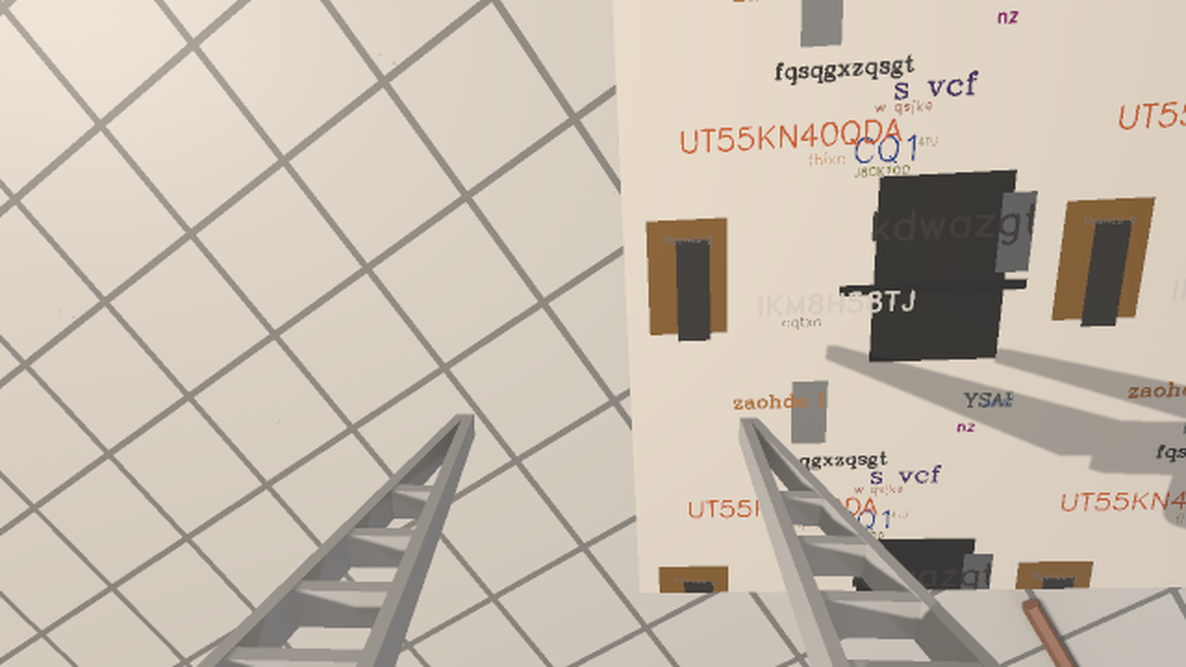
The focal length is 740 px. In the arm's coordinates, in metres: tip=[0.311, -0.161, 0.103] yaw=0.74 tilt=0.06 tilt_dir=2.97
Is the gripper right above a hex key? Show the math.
Hex key: at (1046, 634)
Where the gripper would land: (620, 284)
Error right in the picture: about 0.163 m
Error up in the picture: about -0.133 m
Picture right, in the arm's axes = (cos(yaw), sin(yaw)) = (cos(0.74), sin(0.74)) = (0.738, 0.674)
Picture up, in the arm's axes = (-sin(yaw), cos(yaw)) = (-0.674, 0.738)
Move = error right * picture right + error up * picture up = 0.163 * (0.738, 0.674) + (-0.133) * (-0.674, 0.738) = (0.210, 0.012) m
Goal = tip + move = (0.311, -0.161) + (0.210, 0.012) = (0.521, -0.149) m
Distance to move = sqrt(0.210^2 + 0.012^2) = 0.210 m
Lined up (within 0.02 m)? 0.210 >= 0.02, so no
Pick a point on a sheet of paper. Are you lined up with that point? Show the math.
Sheet of paper: at (908, 282)
Where the gripper would land: (620, 284)
Error right in the picture: about 0.097 m
Error up in the picture: about 0.002 m
Picture right, in the arm's axes = (cos(yaw), sin(yaw)) = (cos(0.74), sin(0.74)) = (0.738, 0.674)
Picture up, in the arm's axes = (-sin(yaw), cos(yaw)) = (-0.674, 0.738)
Move = error right * picture right + error up * picture up = 0.097 * (0.738, 0.674) + 0.002 * (-0.674, 0.738) = (0.070, 0.067) m
Goal = tip + move = (0.311, -0.161) + (0.070, 0.067) = (0.381, -0.094) m
Distance to move = sqrt(0.070^2 + 0.067^2) = 0.097 m
Lined up (within 0.02 m)? 0.097 >= 0.02, so no
